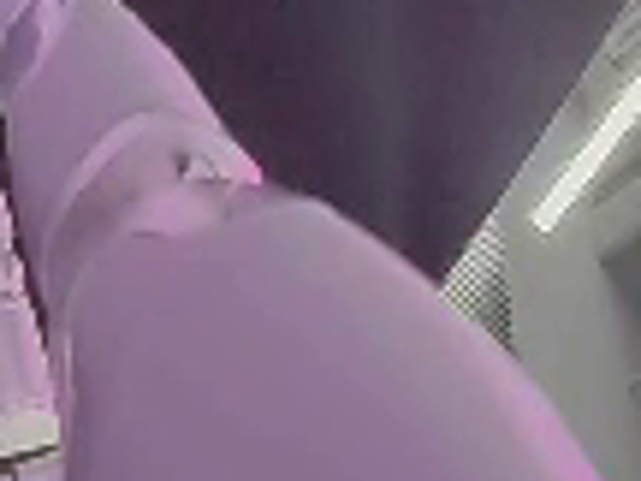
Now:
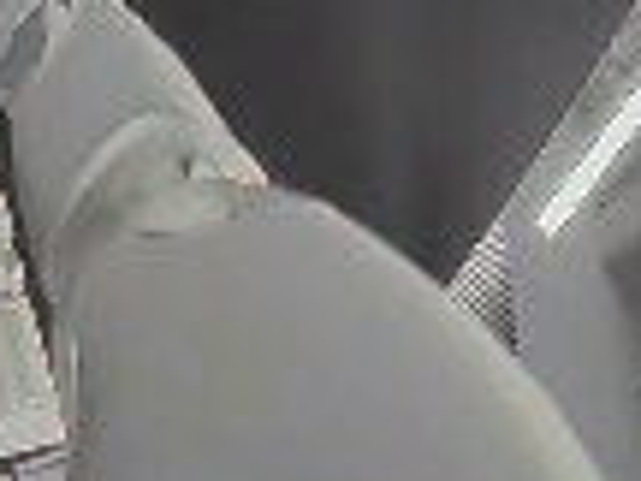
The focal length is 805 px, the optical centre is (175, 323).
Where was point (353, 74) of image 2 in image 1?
[347, 71]
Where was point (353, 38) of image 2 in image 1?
[347, 35]
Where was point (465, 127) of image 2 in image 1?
[459, 124]
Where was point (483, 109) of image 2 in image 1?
[477, 106]
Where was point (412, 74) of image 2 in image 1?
[406, 71]
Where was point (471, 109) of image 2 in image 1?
[465, 106]
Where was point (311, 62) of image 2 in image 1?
[305, 59]
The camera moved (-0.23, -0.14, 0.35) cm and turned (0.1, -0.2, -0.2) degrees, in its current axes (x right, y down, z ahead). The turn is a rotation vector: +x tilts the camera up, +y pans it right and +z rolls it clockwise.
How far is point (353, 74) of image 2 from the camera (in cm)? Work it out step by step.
Match in image 1: (347, 71)
Lens distortion: too large to triangulate
Estimated depth ≈ 126.0 cm
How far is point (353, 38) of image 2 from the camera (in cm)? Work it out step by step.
Match in image 1: (347, 35)
Lens distortion: too large to triangulate
Estimated depth ≈ 122.6 cm
